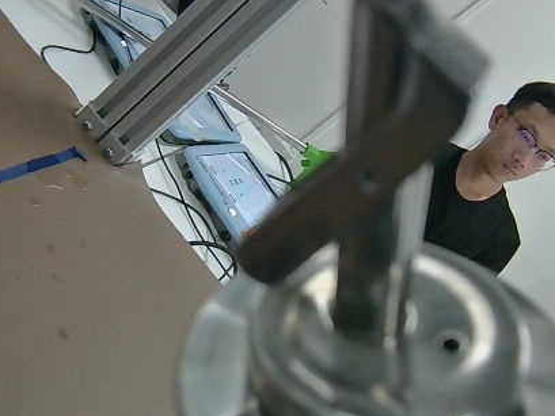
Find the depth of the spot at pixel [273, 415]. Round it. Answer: It's roughly 13 cm from the lens.
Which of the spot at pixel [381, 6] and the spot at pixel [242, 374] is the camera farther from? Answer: Farther: the spot at pixel [242, 374]
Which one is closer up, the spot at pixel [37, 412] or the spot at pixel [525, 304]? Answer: Pretty sure it's the spot at pixel [525, 304].
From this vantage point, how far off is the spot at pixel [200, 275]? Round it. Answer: Around 63 cm.
